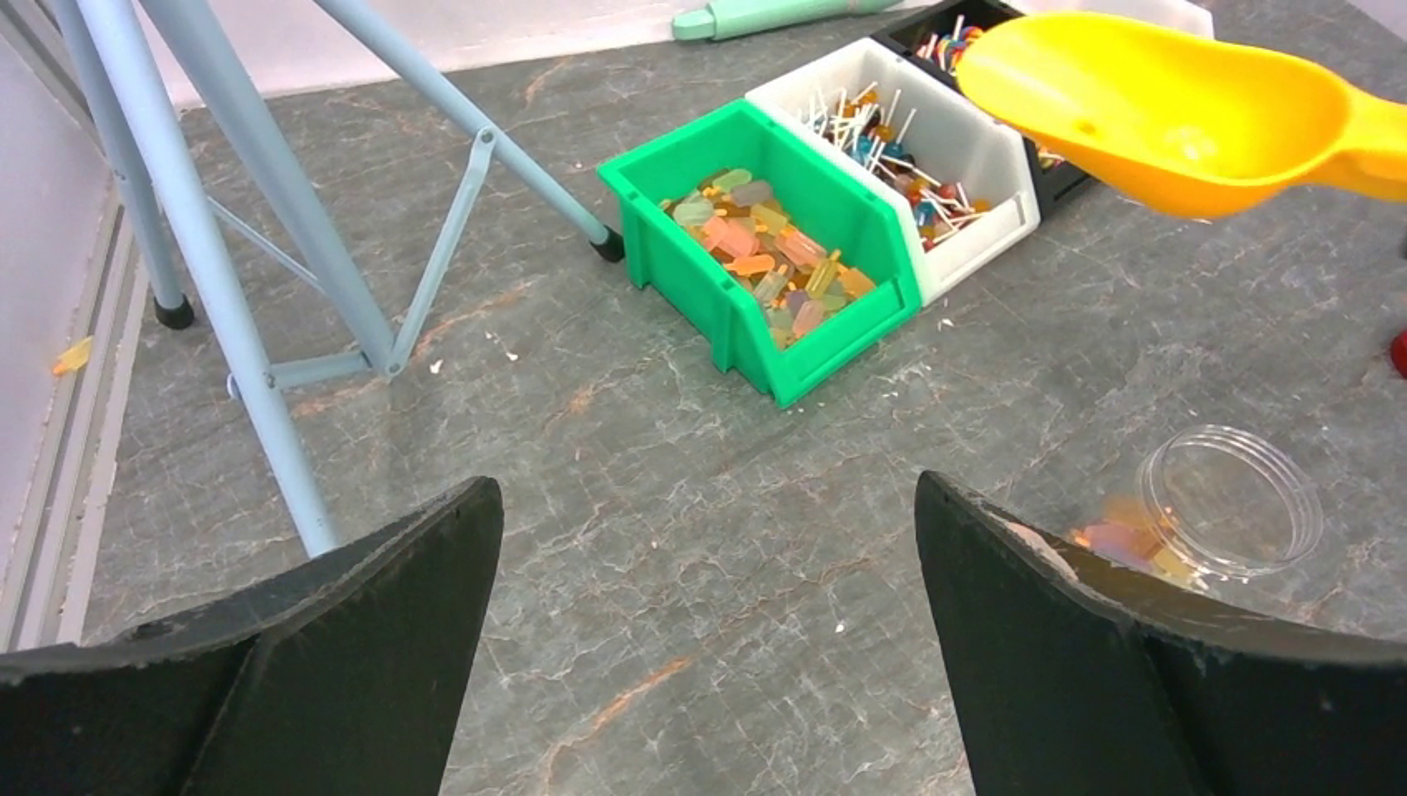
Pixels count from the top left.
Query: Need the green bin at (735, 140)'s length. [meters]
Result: 0.185 m, roughly.
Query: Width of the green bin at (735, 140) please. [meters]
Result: That'd be about 0.130 m.
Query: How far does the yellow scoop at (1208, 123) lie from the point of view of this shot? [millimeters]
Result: Close to 249 mm.
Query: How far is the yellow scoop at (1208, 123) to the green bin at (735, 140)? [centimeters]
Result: Roughly 29.5 cm in a straight line.
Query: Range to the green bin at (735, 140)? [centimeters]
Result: About 48.5 cm from the camera.
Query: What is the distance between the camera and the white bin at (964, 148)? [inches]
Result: I'd estimate 19.5 in.
